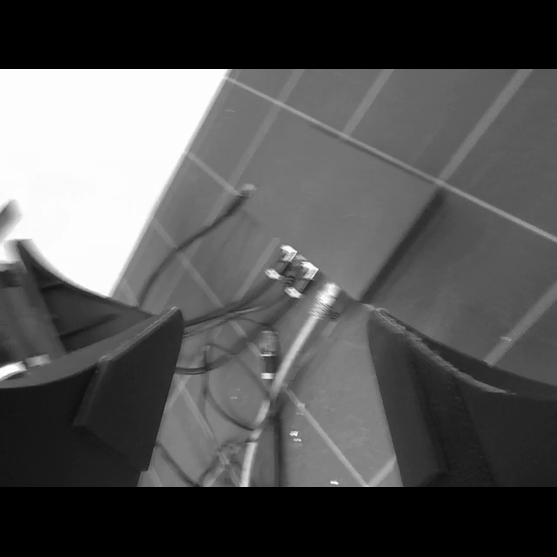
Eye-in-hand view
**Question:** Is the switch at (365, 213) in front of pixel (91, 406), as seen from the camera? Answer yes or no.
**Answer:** No.

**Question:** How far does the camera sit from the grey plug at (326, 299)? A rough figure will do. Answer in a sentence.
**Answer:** The camera's distance to the grey plug at (326, 299) comes out to 28 cm.

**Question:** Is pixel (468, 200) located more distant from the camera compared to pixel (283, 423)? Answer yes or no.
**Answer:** No.

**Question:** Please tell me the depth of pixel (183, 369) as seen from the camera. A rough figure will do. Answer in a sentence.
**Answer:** The image puts pixel (183, 369) at a depth of 40 cm.

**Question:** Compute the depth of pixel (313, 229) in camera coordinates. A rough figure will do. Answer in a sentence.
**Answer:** The camera sees pixel (313, 229) at a depth of 29 cm.

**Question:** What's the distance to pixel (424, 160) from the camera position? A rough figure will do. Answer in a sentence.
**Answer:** Pixel (424, 160) is at a depth of 27 cm.

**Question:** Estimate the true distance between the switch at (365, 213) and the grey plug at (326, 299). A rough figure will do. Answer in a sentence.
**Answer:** Measured point to point, the switch at (365, 213) and the grey plug at (326, 299) are 8 cm apart.

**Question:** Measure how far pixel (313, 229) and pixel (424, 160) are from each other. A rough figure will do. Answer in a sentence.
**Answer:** The segment joining pixel (313, 229) and pixel (424, 160) has a length of 10 cm.

